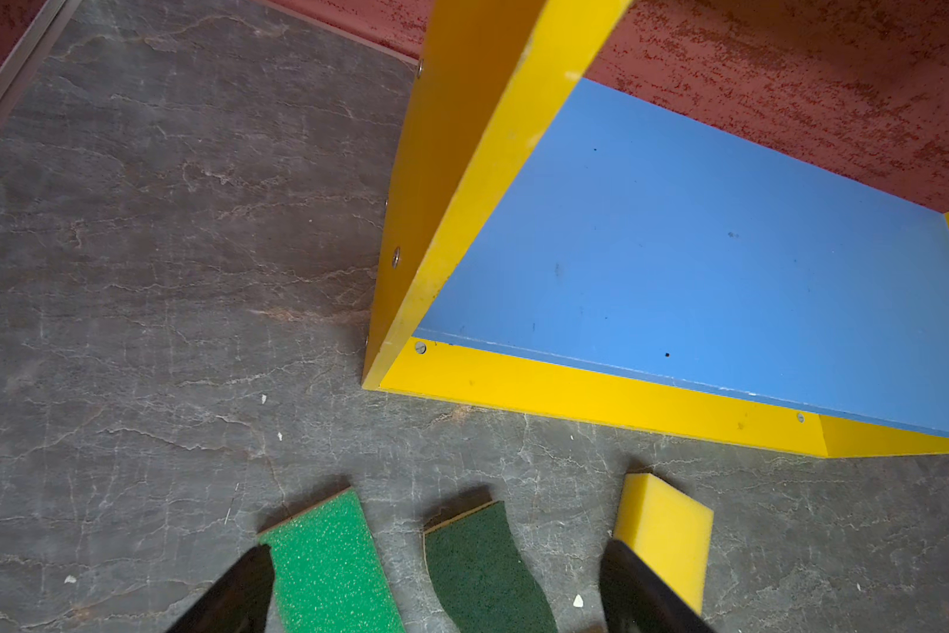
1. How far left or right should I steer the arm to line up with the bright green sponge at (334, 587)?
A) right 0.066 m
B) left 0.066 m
B) left 0.066 m
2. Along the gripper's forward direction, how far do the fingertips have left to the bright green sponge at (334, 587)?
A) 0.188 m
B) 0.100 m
B) 0.100 m
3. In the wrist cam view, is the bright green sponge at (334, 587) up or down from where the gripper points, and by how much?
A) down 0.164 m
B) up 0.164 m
A) down 0.164 m
